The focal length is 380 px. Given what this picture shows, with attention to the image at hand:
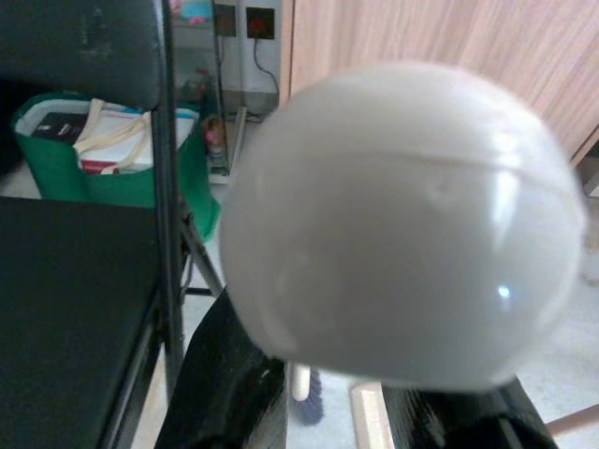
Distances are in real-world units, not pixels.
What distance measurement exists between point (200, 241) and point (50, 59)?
24.6cm

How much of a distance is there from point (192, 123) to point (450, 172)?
2.829 ft

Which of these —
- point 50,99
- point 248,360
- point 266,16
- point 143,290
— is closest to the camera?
point 248,360

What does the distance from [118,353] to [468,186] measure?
0.376 m

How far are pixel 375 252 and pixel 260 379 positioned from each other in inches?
1.23

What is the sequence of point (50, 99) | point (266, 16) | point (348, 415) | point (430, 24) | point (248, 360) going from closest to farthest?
point (248, 360)
point (430, 24)
point (348, 415)
point (50, 99)
point (266, 16)

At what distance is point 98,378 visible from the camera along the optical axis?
34.5 cm

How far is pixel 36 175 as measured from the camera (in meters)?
0.825

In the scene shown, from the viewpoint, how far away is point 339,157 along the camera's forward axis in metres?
0.081

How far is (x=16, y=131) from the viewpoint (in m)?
0.789

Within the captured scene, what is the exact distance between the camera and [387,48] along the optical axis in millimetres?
577

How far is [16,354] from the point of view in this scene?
352 millimetres

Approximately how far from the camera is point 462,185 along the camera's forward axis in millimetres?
80

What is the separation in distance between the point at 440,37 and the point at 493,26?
75 millimetres

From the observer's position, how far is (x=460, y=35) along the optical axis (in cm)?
56.1

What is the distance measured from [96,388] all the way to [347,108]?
360mm

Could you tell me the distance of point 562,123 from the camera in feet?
2.237

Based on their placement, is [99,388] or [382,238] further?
[99,388]

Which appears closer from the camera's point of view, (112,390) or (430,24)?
(112,390)

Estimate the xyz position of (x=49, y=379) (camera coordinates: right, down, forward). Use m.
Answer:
(-0.228, 0.136, 0.340)

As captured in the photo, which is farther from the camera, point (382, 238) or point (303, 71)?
point (303, 71)

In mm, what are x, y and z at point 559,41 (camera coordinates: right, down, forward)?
(384, -280, 568)

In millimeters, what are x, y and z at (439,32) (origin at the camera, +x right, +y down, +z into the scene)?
(201, -288, 558)
